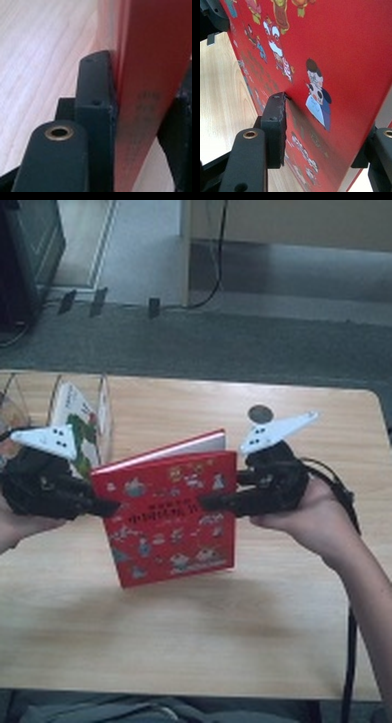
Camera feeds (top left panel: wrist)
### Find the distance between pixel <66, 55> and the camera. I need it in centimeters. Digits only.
31.8

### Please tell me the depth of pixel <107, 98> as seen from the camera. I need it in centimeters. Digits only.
8.4

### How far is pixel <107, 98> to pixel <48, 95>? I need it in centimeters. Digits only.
21.8

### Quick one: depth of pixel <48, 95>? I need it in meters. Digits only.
0.298

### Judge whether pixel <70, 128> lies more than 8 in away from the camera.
no

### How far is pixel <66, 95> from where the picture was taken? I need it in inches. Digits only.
11.8

